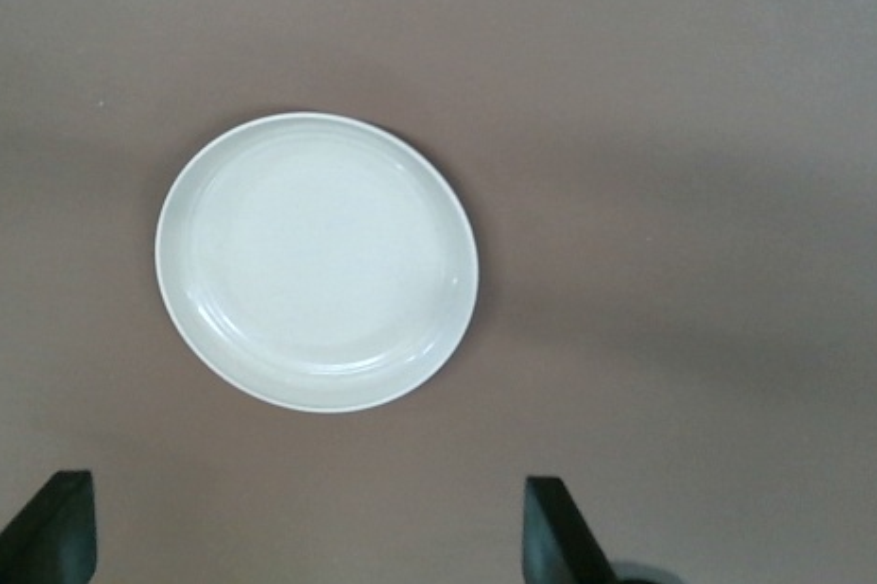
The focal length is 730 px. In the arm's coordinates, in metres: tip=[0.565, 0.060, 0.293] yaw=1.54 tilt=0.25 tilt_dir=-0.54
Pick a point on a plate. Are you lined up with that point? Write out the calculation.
Plate: pixel (314, 250)
Going straight down, the gripper lands at: (399, 170)
Offset right in the picture ≈ -0.054 m
Offset up in the picture ≈ -0.055 m
Picture right, in the arm's axes = (cos(yaw), sin(yaw)) = (cos(1.54), sin(1.54)) = (0.031, 1.000)
Picture up, in the arm's axes = (-sin(yaw), cos(yaw)) = (-1.000, 0.031)
Move = offset right · picture right + offset up · picture up = -0.054 · (0.031, 1.000) + (-0.055) · (-1.000, 0.031) = (0.053, -0.056) m
Goal = tip + move = (0.565, 0.060) + (0.053, -0.056) = (0.618, 0.004) m
Distance to move = √(0.053² + (-0.056)²) = 0.077 m
Lined up (within 0.02 m)? 0.077 ≥ 0.02, so no
